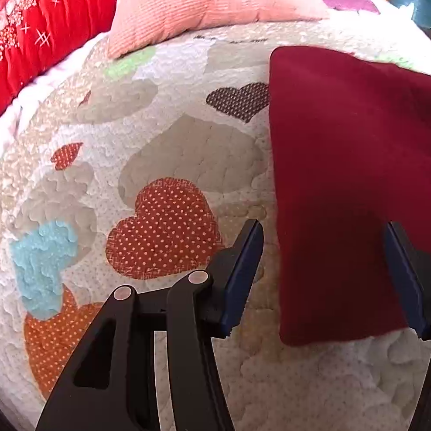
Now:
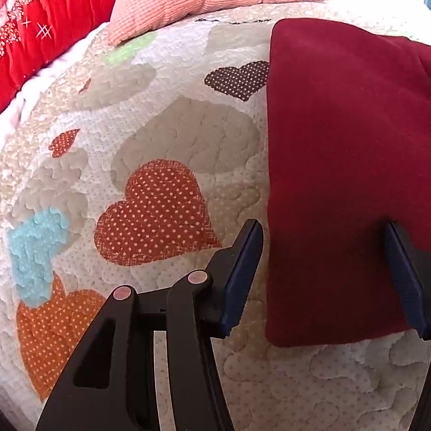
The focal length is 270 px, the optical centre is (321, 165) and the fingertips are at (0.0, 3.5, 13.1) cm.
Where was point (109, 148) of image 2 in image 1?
[115, 163]
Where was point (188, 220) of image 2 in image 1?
[200, 236]
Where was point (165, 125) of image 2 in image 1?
[170, 143]
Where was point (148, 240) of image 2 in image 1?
[162, 255]
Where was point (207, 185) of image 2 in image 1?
[217, 203]
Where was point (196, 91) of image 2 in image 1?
[199, 110]
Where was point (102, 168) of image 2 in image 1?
[109, 183]
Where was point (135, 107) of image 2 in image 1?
[138, 123]
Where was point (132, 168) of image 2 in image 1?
[140, 184]
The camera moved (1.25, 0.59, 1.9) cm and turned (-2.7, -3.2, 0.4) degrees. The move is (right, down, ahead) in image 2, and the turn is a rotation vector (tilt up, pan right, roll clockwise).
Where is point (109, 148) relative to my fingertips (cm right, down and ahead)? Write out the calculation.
Same point in image 1: (115, 163)
Lens distortion: too large to triangulate
Depth ≈ 19.4 cm
Right of the camera ≈ -19.7 cm
Down from the camera ≈ -1.6 cm
Offset = (right, down, depth) − fingertips = (-19.7, -1.6, 19.4) − (0.0, 3.5, 13.1) = (-19.7, -5.1, 6.3) cm
Would closing now pinch that exact spot? no
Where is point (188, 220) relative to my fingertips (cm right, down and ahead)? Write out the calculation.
Same point in image 1: (200, 236)
Lens distortion: large, but it has little effect on this depth
Without the rotation = (200, 236) rotated by (2.7, 3.2, -0.4) degrees = (219, 222)
Disparity in x = 219 − 188 = 31 px
Pixels from centre = 219 − 321 = -102 px
Depth = (focal length × move right − pixels from centre × move ahead) ÷ disparity = (270 × 1.25 − (-102) × 1.9) ÷ 31 = (337.5 − (-193.8)) ÷ 31 = 531.3 ÷ 31 = 17.1 cm
Right of the camera ≈ -9.3 cm
Down from the camera ≈ 3.9 cm
Offset = (right, down, depth) − fingertips = (-9.3, 3.9, 17.1) − (0.0, 3.5, 13.1) = (-9.3, 0.4, 4.0) cm
Would closing now pinch that exact spot? no
